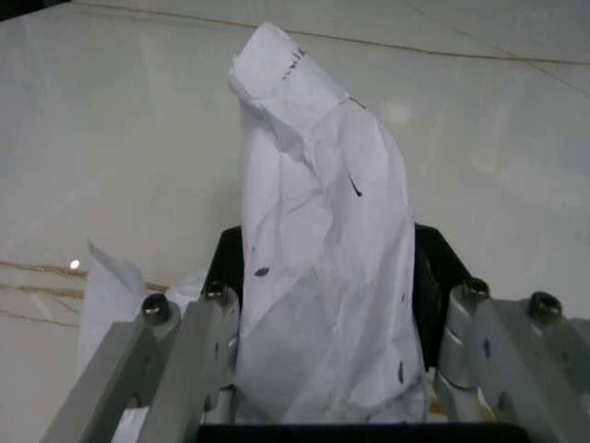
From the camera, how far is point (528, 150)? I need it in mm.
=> Approximately 192 millimeters.
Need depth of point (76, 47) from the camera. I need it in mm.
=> It's about 353 millimeters away.
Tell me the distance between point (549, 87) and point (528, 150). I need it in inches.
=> Somewhere around 3.6 inches.
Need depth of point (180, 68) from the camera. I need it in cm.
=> 29.8 centimeters or so.
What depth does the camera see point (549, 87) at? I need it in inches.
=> The camera is 9.5 inches from point (549, 87).
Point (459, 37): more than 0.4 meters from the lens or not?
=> no
